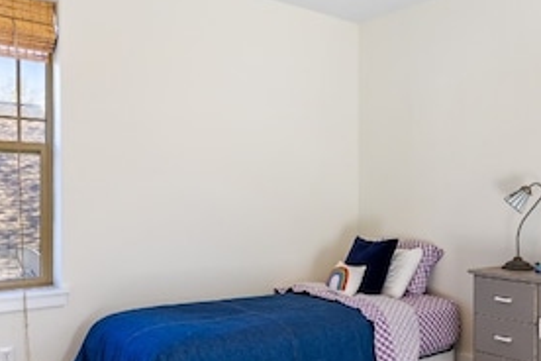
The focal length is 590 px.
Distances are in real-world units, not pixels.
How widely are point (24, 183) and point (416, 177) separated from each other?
95.7 inches

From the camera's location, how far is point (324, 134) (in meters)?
4.58

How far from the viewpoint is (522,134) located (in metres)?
3.38

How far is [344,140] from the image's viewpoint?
15.4ft

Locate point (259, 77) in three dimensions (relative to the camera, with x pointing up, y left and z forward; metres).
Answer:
(0.72, 0.05, 4.28)

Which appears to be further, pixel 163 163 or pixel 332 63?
pixel 332 63

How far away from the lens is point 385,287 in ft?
12.3

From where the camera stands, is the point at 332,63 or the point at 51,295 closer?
the point at 51,295

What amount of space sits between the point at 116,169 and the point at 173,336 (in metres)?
1.25

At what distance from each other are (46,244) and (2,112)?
747 mm

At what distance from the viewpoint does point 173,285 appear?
3891 millimetres

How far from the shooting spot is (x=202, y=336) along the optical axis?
2.83 m

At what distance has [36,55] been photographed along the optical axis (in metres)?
3.60

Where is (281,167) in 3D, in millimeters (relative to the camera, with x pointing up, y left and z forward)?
(90, -102, 4364)

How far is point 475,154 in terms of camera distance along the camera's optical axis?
12.1 ft

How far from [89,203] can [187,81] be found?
96cm

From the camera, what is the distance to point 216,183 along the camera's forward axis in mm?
4084

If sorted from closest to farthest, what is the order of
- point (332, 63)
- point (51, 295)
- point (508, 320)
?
point (508, 320) < point (51, 295) < point (332, 63)

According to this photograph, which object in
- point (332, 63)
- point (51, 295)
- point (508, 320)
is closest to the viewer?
point (508, 320)

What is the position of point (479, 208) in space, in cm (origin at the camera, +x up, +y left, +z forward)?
(-18, -135, 367)

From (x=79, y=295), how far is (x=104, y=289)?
0.45ft

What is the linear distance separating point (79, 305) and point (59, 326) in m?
0.14

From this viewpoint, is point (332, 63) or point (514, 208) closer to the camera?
point (514, 208)
